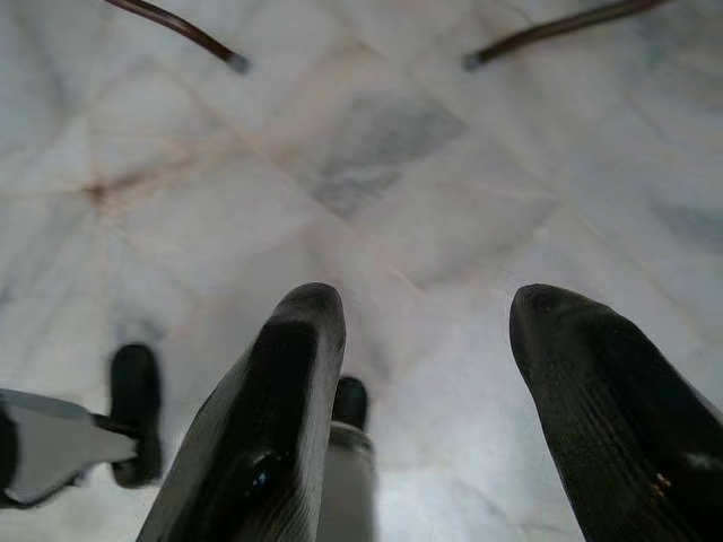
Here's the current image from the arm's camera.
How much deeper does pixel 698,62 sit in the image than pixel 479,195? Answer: 16.6 cm
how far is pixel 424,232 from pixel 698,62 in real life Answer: 65.8 cm
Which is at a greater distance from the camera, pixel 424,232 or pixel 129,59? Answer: pixel 129,59
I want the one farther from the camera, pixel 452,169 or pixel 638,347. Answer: pixel 452,169
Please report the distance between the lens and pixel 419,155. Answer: 70.4 cm
